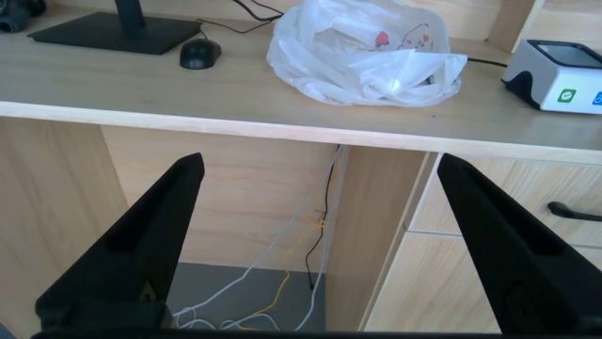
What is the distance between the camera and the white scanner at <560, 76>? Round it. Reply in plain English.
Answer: Seen from the camera, the white scanner at <560, 76> lies at a depth of 40 cm.
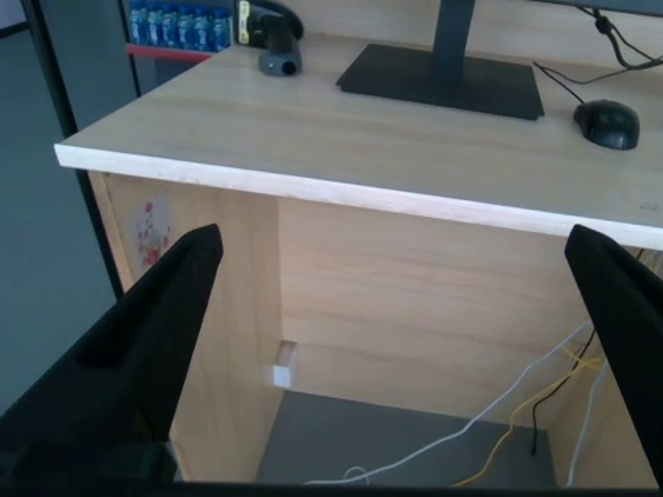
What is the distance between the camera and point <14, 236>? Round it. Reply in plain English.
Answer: Seen from the camera, point <14, 236> lies at a depth of 187 cm.
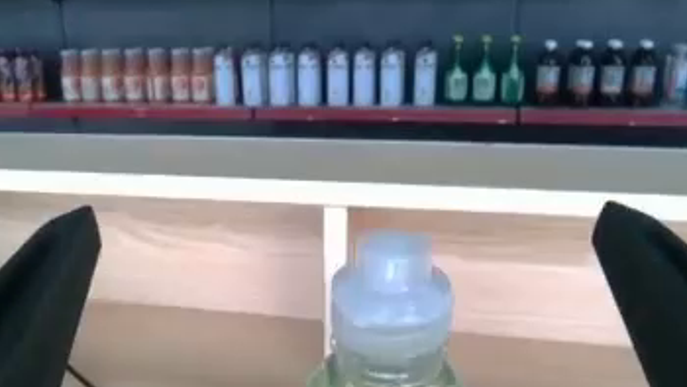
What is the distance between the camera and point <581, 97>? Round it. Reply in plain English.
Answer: Seen from the camera, point <581, 97> lies at a depth of 191 cm.
